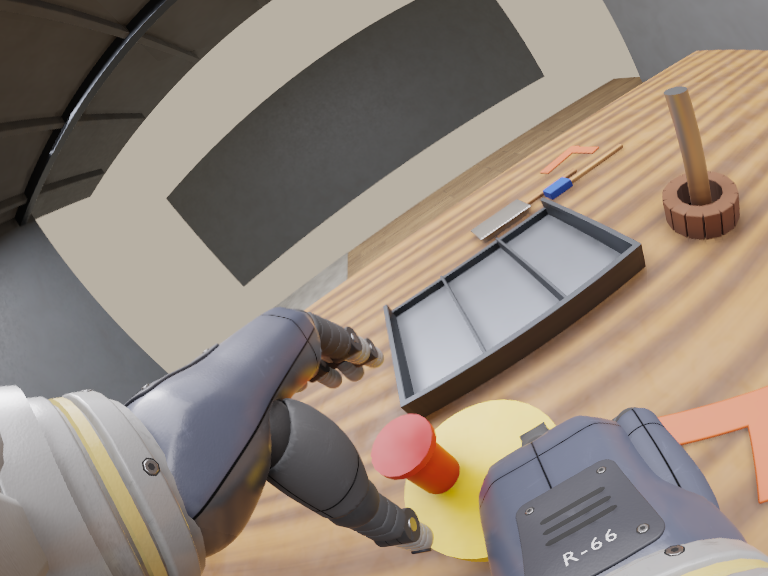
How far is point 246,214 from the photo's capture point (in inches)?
280.40

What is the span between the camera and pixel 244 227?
285.41 inches

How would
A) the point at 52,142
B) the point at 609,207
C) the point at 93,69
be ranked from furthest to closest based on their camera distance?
the point at 52,142, the point at 93,69, the point at 609,207

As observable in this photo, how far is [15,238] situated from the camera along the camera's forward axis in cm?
192.2

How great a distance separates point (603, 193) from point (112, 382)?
12.599 ft

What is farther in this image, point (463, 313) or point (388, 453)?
point (463, 313)

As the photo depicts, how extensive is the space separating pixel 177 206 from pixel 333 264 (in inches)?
207.06

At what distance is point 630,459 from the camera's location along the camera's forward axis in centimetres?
7.2

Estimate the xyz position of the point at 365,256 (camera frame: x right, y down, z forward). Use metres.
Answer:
(-0.208, -0.354, 3.747)

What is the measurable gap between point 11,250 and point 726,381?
4.40 metres

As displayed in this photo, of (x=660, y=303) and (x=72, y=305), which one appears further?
(x=72, y=305)

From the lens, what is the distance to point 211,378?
0.08 metres

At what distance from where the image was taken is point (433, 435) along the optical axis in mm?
206

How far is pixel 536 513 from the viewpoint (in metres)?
0.07

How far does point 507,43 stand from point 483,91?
4.633 ft

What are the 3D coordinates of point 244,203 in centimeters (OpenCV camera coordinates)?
(-317.0, -192.0, 700.5)

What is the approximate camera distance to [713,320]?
0.692 feet

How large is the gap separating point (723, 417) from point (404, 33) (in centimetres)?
778.0

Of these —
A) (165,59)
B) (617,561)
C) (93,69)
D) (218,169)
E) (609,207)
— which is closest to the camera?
(617,561)

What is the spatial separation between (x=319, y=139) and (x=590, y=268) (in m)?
7.14

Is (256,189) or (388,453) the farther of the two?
(256,189)

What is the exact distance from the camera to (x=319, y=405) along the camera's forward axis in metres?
0.53

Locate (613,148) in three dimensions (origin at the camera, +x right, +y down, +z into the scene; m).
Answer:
(0.468, -0.284, 0.530)
